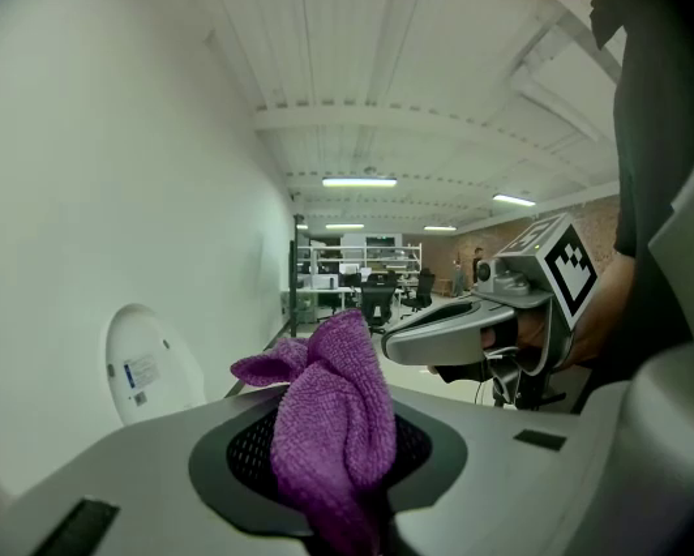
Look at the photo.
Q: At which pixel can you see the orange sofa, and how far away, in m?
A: Not in frame
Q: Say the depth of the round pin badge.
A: Not found
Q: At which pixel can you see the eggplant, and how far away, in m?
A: Not in frame
